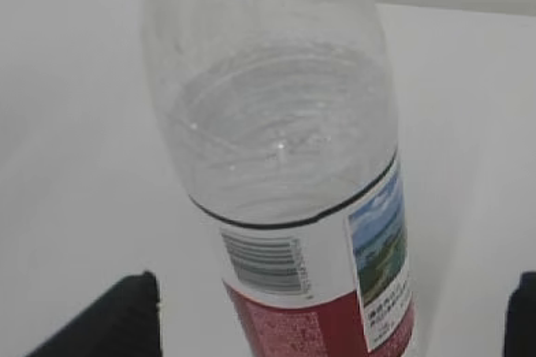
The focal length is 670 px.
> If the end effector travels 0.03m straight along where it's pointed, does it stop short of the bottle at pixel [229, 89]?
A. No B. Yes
B.
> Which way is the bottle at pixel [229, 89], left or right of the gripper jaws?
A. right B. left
B.
